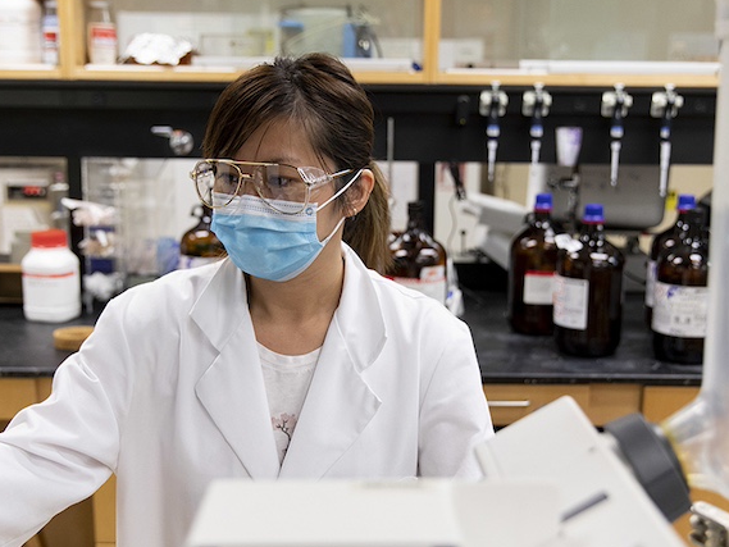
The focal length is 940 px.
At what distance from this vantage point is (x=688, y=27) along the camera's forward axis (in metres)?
2.65

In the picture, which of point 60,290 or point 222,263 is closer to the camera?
point 222,263

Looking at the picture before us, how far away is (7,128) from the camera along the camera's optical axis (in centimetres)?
256

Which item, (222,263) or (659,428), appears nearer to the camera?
(659,428)

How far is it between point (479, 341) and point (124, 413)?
1.22 metres

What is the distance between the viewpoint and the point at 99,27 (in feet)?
8.14

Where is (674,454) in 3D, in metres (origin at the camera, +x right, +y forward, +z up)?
(0.21, 0.66, -0.12)

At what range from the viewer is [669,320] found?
2.30 m

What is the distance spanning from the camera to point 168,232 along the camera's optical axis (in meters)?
2.87

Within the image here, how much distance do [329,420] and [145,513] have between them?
1.11 ft

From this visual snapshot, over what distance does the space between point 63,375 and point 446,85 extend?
1473 millimetres

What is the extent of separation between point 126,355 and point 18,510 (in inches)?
12.6

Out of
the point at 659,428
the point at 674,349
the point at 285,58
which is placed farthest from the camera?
the point at 674,349

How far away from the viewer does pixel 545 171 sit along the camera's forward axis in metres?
2.86

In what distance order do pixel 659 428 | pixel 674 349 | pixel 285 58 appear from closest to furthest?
pixel 659 428, pixel 285 58, pixel 674 349

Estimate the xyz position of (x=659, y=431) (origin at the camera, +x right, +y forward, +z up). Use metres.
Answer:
(0.21, 0.67, -0.11)

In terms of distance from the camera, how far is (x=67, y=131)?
8.42 feet

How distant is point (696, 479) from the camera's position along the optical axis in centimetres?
67

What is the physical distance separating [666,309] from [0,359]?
5.26 feet

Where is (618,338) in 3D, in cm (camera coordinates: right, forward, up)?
(63, 241, -16)

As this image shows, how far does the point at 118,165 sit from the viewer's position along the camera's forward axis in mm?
2800

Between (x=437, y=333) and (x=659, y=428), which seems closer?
(x=659, y=428)

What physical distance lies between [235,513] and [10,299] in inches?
92.8
